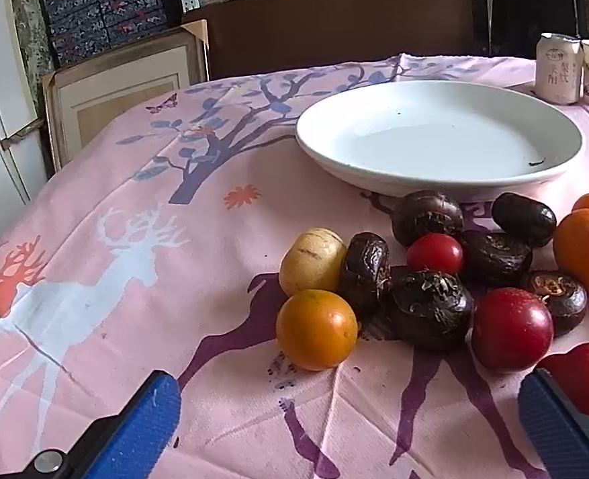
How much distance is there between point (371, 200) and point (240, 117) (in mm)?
276

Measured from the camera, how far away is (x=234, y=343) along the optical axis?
215mm

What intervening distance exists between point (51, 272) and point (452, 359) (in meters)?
0.300

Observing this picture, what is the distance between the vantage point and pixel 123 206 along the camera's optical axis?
365 mm

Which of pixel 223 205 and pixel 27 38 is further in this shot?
pixel 27 38

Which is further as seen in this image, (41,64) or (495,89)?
(41,64)

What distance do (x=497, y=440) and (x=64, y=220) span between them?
39.2 centimetres

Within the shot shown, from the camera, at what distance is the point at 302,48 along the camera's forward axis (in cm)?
117.1

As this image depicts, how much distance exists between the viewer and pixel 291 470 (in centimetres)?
15.0

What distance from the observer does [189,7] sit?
116.2 centimetres

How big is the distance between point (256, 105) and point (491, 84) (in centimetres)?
33.2

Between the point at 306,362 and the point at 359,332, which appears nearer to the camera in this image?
the point at 306,362

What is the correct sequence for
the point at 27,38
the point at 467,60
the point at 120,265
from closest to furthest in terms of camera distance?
the point at 120,265
the point at 467,60
the point at 27,38

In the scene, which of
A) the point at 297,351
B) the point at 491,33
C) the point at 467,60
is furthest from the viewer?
the point at 491,33

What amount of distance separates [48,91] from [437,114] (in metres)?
1.393

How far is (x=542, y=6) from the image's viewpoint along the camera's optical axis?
0.915m

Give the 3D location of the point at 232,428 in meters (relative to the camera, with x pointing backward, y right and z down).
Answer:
(-0.172, -0.030, 0.084)

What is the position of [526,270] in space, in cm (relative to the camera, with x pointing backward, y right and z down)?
(-20.1, 12.7, 1.6)

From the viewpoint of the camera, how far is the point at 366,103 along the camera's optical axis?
429mm

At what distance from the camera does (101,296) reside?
26.6cm

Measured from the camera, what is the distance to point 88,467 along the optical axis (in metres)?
0.068

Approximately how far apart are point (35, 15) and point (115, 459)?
1.724 m

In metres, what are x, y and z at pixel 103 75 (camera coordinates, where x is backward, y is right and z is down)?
(-1.213, -0.655, -0.549)
